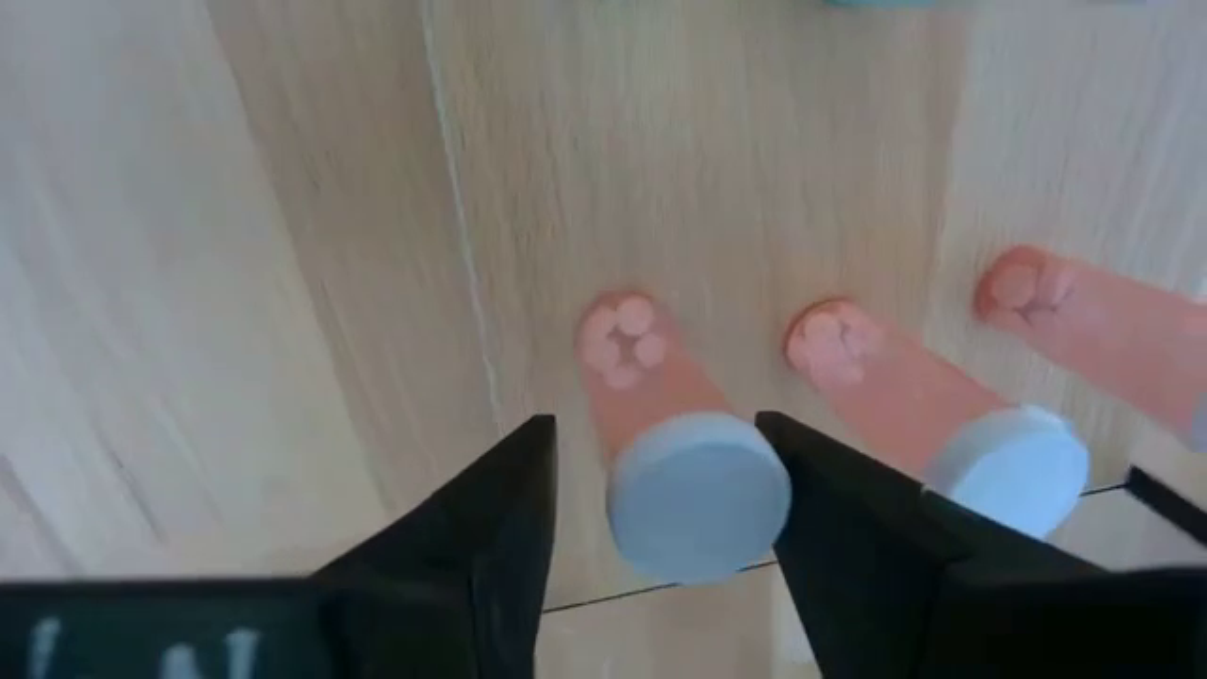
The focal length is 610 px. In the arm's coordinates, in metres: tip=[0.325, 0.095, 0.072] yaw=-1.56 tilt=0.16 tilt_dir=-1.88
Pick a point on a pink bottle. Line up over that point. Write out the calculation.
Pink bottle: at (698, 478)
Where the gripper would land: (659, 442)
Gap right in the picture ≈ 0.000 m
Gap up in the picture ≈ 0.009 m, ignoring height (the point only appears below the landing spot because of the viewpoint)
Picture right, in the arm's axes = (cos(yaw), sin(yaw)) = (cos(-1.56), sin(-1.56)) = (0.011, -1.000)
Picture up, in the arm's axes = (-sin(yaw), cos(yaw)) = (1.000, 0.011)
Move = gap right * picture right + gap up * picture up = 0.000 * (0.011, -1.000) + 0.009 * (1.000, 0.011) = (0.009, 0.000) m
Target = tip + move = (0.325, 0.095) + (0.009, 0.000) = (0.334, 0.095) m
Distance to move = sqrt(0.009^2 + 0.000^2) = 0.009 m
Lined up to begin with (within 0.02 m)? 0.009 < 0.02, so yes
